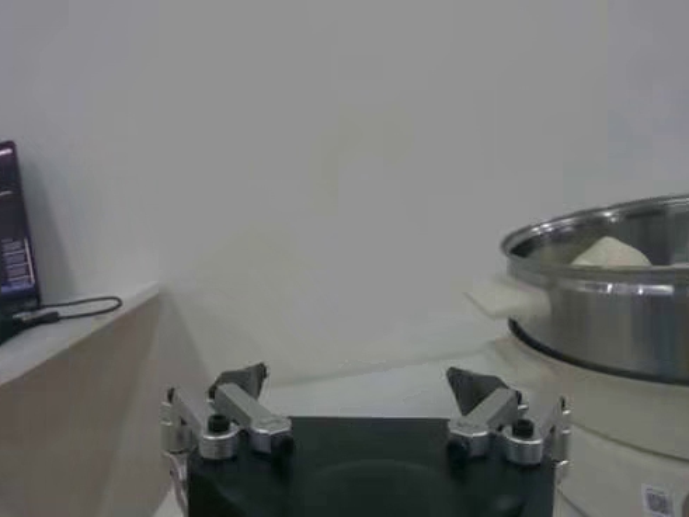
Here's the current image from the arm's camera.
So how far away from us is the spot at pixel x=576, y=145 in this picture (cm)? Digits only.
66.2

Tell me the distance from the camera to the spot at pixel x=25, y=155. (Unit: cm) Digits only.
70.5

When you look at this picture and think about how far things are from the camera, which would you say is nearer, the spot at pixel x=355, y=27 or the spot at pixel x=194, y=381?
spot at pixel x=355, y=27

